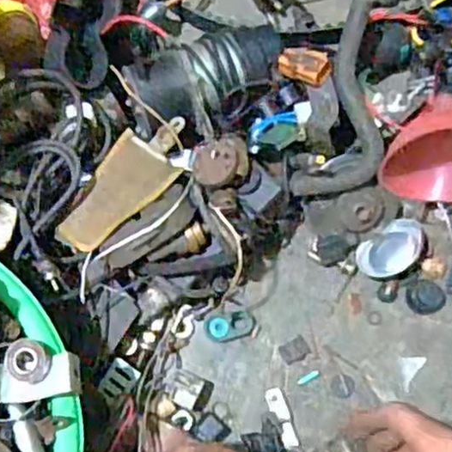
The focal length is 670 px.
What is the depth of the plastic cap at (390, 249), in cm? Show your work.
Edge pixels: (357, 271), (424, 232)
Actual size ≈ 5.8 cm
Apparent size = √((424 − 357)² + (271 − 232)²) = 78 px
Depth = focal length × actual size ÷ apparent size = 670 × 5.8 ÷ 78 = 49.8 cm
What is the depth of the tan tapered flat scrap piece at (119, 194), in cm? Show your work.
Edge pixels: (178, 118), (77, 253)
Actual size ≈ 12.0 cm
Apparent size = √((178 − 77)² + (253 − 118)²) = 169 px
Depth = focal length × actual size ÷ apparent size = 670 × 12.0 ÷ 169 = 47.6 cm
